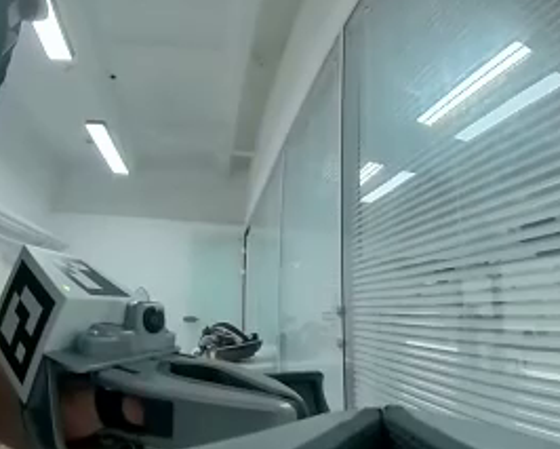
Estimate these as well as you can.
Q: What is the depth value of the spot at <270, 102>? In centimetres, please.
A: 358.9 cm
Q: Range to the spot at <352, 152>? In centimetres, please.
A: 110.9 cm
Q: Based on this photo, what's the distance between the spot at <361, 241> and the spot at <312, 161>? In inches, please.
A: 28.9 in
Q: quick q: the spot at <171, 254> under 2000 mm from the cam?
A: no
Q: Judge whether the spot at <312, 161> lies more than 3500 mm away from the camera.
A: no
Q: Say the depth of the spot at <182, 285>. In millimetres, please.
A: 5173 mm
